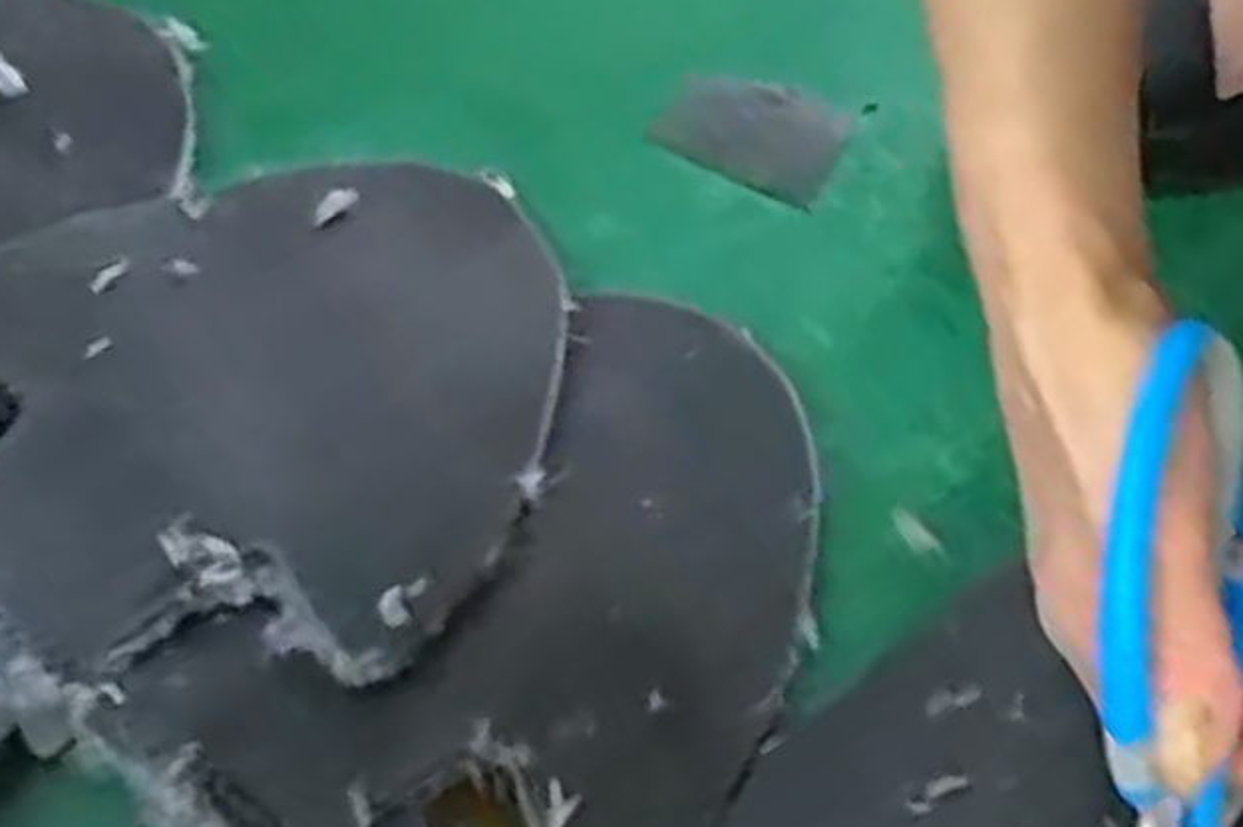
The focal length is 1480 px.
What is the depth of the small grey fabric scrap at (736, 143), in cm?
56.3
